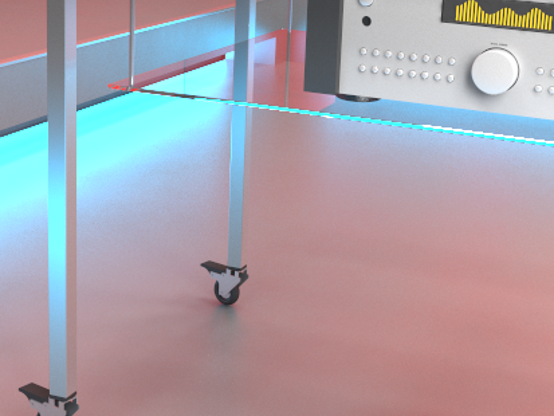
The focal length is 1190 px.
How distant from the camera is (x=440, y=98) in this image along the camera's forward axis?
128 cm

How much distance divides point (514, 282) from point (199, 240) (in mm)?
617

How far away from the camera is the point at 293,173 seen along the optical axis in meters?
2.84

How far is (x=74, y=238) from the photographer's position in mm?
1483

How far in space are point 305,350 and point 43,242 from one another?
68 cm

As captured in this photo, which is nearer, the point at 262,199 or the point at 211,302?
the point at 211,302

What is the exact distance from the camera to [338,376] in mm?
1783

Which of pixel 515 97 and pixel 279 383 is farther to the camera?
pixel 279 383

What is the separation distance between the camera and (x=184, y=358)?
1.83 metres

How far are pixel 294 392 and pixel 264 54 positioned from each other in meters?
0.49

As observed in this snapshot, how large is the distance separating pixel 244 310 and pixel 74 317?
542mm

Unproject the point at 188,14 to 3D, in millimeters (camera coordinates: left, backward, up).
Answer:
(264, -3562, 580)

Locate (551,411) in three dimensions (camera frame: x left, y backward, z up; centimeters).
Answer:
(-39, -169, -29)

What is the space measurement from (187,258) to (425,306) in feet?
1.55

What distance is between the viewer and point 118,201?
8.46 feet

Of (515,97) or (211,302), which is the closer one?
(515,97)

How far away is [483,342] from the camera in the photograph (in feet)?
6.29

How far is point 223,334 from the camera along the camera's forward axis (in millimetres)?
1919

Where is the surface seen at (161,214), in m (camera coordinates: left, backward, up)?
(0.24, -2.51, -0.01)

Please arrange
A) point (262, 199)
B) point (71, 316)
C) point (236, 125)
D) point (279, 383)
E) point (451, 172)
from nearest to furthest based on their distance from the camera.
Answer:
point (71, 316)
point (279, 383)
point (236, 125)
point (262, 199)
point (451, 172)

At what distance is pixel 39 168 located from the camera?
9.20 ft

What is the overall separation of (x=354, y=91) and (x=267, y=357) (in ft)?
2.10

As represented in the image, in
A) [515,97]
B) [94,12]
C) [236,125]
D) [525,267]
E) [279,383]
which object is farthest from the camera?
[94,12]
